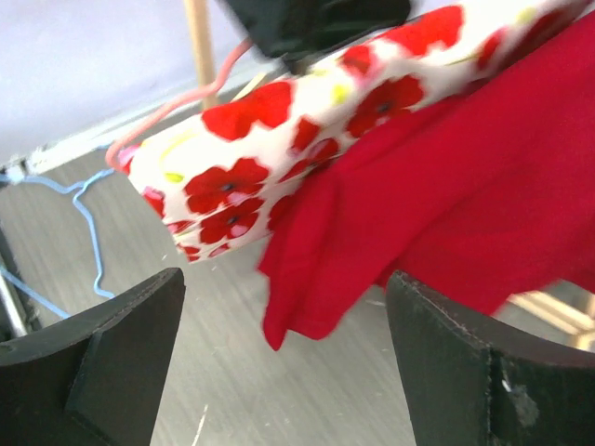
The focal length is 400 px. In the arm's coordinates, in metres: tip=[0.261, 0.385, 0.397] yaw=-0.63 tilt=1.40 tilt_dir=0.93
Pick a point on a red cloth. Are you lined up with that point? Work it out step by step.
Red cloth: pixel (512, 190)
Spot straight below the gripper: (264, 402)
Error right in the image ≈ 0.168 m
Error up in the image ≈ 0.107 m
Image right, in the arm's axes = (cos(yaw), sin(yaw)) = (cos(-0.63), sin(-0.63)) = (0.808, -0.589)
Image up, in the arm's axes = (-sin(yaw), cos(yaw)) = (0.589, 0.808)
Move = error right × image right + error up × image up = 0.168 × (0.808, -0.589) + 0.107 × (0.589, 0.808) = (0.199, -0.012) m
Goal = tip + move = (0.261, 0.385) + (0.199, -0.012) = (0.460, 0.373) m
Length of the move = √(0.199² + (-0.012)²) = 0.199 m
Lined up (within 0.02 m)? 0.199 ≥ 0.02, so no
